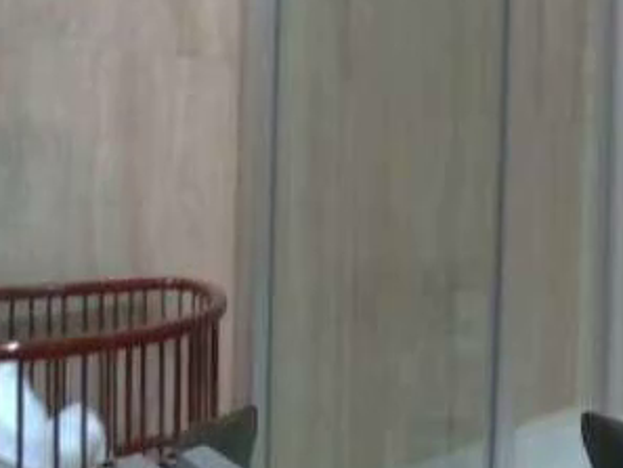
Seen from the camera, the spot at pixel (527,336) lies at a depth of 1.24 m.
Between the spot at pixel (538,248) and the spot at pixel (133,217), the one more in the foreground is the spot at pixel (133,217).
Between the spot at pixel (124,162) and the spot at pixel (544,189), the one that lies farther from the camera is the spot at pixel (544,189).
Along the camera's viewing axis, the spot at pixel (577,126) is 1.33 m out.
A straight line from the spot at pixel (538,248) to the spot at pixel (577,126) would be 0.23 m long.
